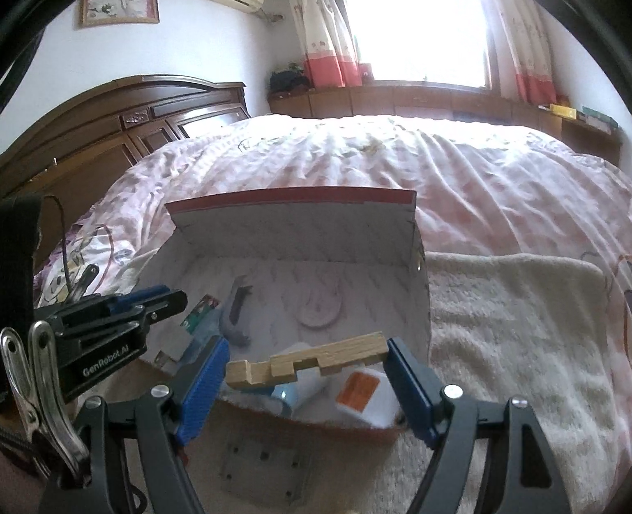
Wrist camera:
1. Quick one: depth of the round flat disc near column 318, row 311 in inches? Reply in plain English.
I'd estimate 8.6 inches.
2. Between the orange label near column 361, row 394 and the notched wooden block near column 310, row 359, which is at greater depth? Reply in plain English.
The orange label is further.
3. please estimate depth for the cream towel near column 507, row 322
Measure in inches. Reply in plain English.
About 6.8 inches.
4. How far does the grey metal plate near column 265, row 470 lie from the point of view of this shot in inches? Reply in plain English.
It's about 4.9 inches away.
